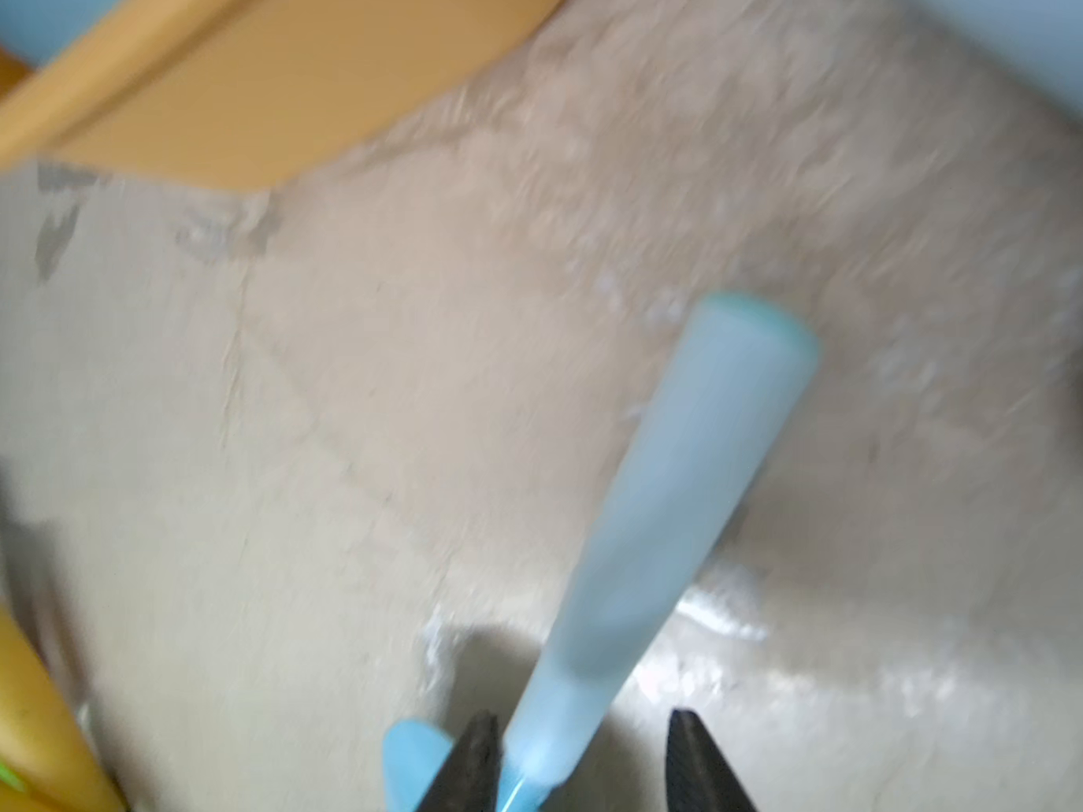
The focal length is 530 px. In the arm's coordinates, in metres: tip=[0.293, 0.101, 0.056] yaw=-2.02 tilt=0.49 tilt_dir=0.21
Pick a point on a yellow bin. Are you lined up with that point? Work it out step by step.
Yellow bin: pixel (220, 84)
Spot straight below the gripper: (608, 711)
Error right in the image: about -0.066 m
Error up in the image: about 0.111 m
Image right, in the arm's axes = (cos(yaw), sin(yaw)) = (cos(-2.02), sin(-2.02)) = (-0.434, -0.901)
Image up, in the arm's axes = (-sin(yaw), cos(yaw)) = (0.901, -0.434)
Move = error right * image right + error up * image up = -0.066 * (-0.434, -0.901) + 0.111 * (0.901, -0.434) = (0.129, 0.011) m
Goal = tip + move = (0.293, 0.101) + (0.129, 0.011) = (0.422, 0.112) m
Length of the move = sqrt(0.129^2 + 0.011^2) = 0.129 m
Lined up (within 0.02 m)? 0.129 >= 0.02, so no
